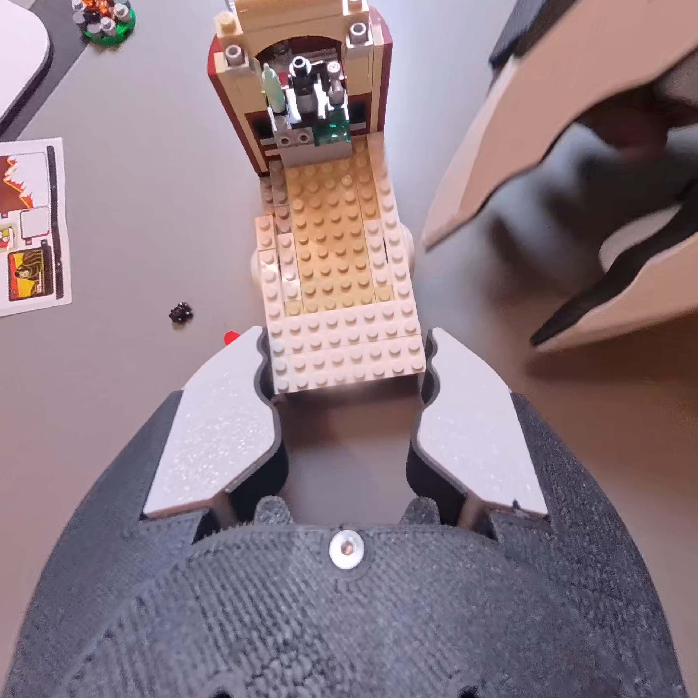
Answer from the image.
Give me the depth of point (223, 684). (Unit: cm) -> 3.7 centimeters.
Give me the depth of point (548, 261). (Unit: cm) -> 14.8 centimeters.
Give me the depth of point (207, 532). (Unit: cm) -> 6.0 centimeters.
